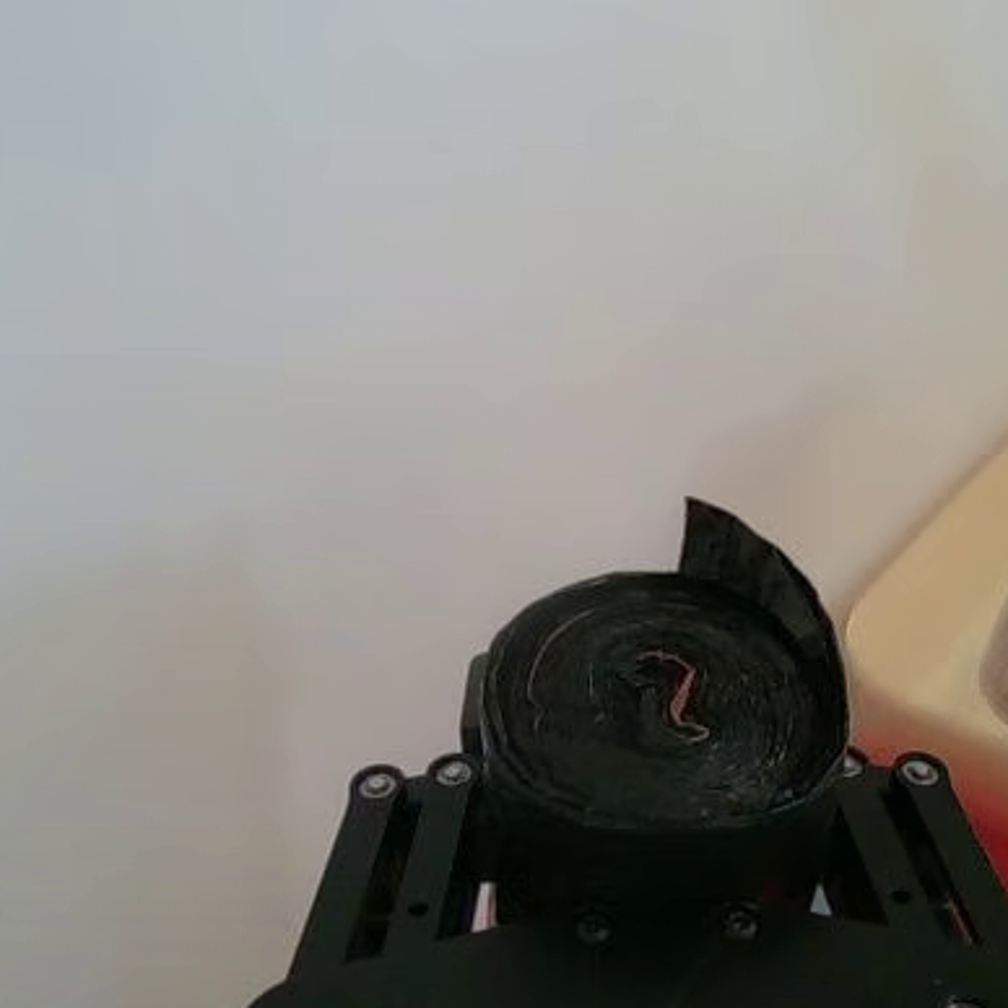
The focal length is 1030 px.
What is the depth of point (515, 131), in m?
0.271
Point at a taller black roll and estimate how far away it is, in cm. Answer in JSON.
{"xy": [663, 710], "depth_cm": 14.4}
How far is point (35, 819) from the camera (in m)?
0.216
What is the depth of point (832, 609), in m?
0.479
